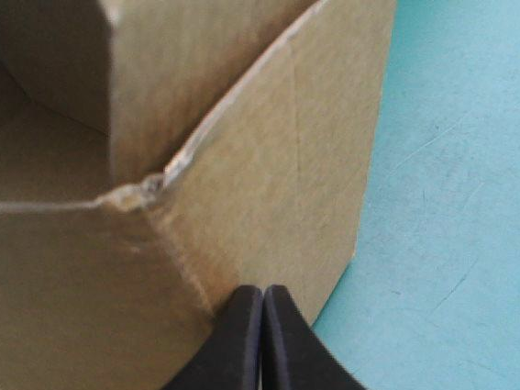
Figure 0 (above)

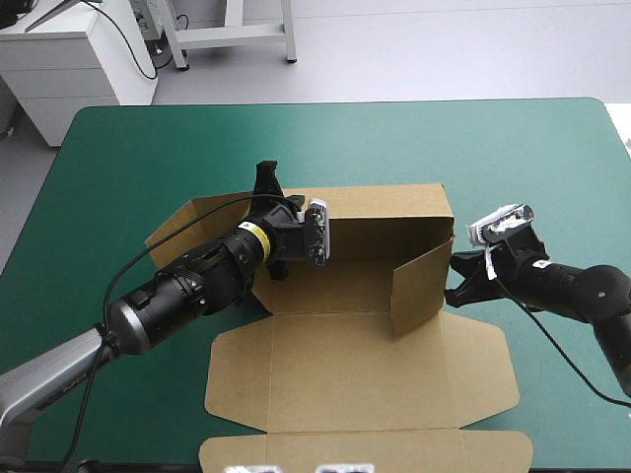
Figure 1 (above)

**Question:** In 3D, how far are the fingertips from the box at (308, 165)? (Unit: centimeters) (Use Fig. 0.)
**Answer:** 4.9 centimeters

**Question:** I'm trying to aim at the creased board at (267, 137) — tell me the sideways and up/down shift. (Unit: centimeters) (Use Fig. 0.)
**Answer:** 0.1 centimeters to the right, 4.9 centimeters up

